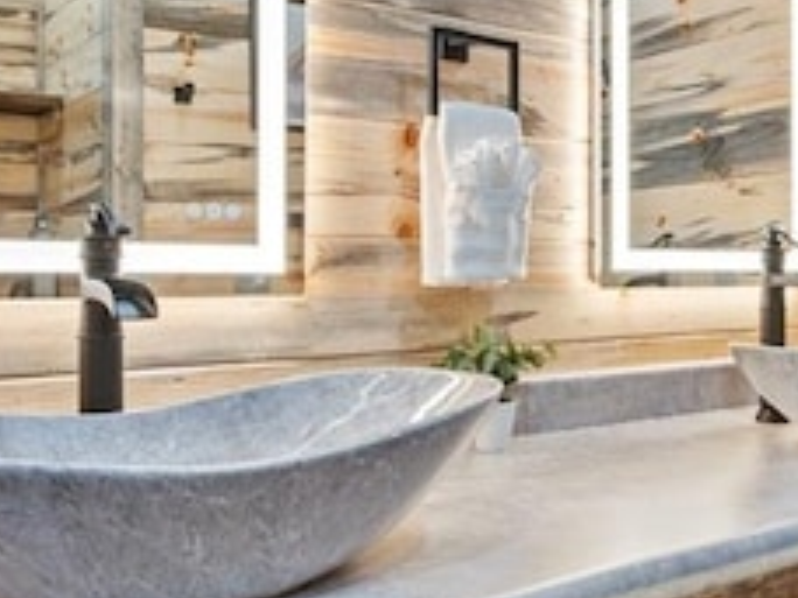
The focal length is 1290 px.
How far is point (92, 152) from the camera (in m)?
1.794
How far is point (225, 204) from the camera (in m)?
1.908
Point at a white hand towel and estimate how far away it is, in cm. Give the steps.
Position in the image: (474, 197)
Endpoints: (474, 106), (474, 285)
Span in pixels = 285 − 106 = 179 px
Physical span ≈ 29.0 cm
Depth = focal length × physical span / span in pixels = 1290 × 29.0 / 179 = 209.0 cm
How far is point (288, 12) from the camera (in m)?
1.961
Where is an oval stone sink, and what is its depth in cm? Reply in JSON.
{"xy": [127, 487], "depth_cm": 102.3}
